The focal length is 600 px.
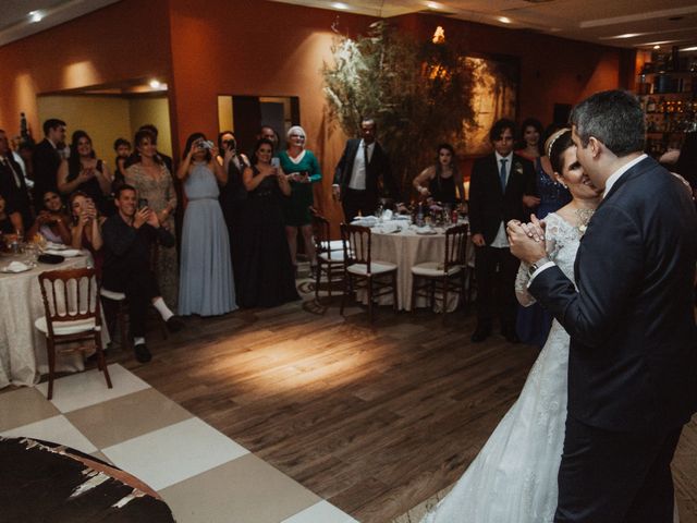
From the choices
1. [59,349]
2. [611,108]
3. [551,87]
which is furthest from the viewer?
[551,87]

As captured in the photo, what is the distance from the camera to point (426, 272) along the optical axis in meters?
5.65

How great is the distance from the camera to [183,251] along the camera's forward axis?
5.88 m

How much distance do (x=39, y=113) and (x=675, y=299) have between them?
36.5ft

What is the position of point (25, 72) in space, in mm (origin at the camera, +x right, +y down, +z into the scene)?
(-5592, -3272, 10430)

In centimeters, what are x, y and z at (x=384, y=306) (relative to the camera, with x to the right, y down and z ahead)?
(38, 47, 625)

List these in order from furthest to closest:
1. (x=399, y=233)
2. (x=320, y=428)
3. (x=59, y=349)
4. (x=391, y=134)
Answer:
(x=391, y=134) > (x=399, y=233) > (x=59, y=349) > (x=320, y=428)

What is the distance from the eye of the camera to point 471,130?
862cm

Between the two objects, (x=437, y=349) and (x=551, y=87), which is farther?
(x=551, y=87)

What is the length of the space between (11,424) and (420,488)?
2.59 metres

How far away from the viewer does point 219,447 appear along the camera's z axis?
3445mm

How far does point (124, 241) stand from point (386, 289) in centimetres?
260

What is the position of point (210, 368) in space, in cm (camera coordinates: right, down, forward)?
(-105, 82, 460)

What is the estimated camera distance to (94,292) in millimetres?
4820

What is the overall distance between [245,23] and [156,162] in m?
2.47

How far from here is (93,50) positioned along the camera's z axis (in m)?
8.20

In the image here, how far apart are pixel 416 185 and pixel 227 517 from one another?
451 centimetres

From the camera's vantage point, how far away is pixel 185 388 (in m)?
4.26

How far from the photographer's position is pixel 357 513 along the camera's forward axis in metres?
2.82

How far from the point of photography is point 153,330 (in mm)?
5594

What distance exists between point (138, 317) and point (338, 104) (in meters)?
4.32

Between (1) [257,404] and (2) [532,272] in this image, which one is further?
(1) [257,404]

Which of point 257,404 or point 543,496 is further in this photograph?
point 257,404
